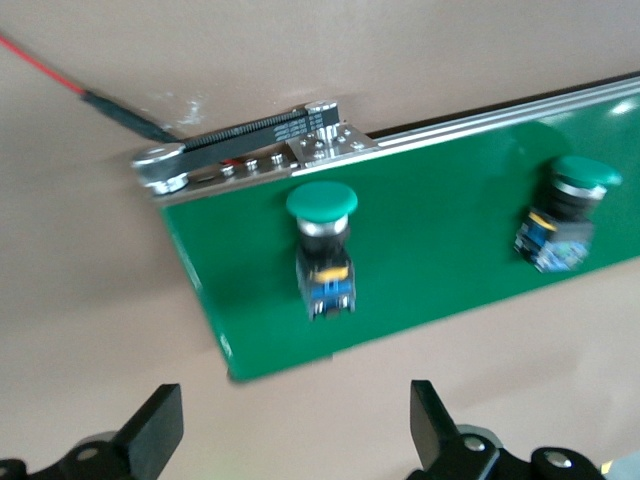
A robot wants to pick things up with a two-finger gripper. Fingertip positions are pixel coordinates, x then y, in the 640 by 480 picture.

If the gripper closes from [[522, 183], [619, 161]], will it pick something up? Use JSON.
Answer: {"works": true}

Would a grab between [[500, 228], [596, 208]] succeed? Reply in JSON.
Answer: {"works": true}

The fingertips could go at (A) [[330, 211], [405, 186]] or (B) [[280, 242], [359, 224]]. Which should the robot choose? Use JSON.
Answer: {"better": "B", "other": "finger_hits_object"}

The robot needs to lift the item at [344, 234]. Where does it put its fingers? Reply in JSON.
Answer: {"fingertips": [[277, 257], [362, 242]]}

